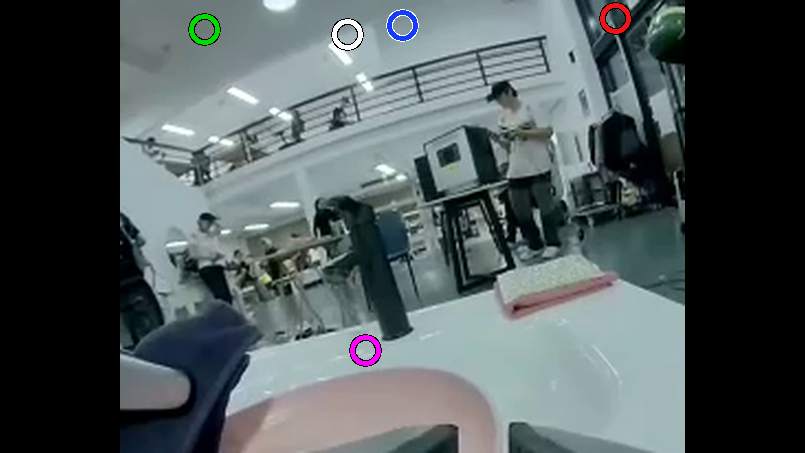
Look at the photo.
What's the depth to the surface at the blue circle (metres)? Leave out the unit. 5.79
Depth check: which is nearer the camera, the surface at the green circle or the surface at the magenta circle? surface at the magenta circle
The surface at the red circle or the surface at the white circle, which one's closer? surface at the red circle
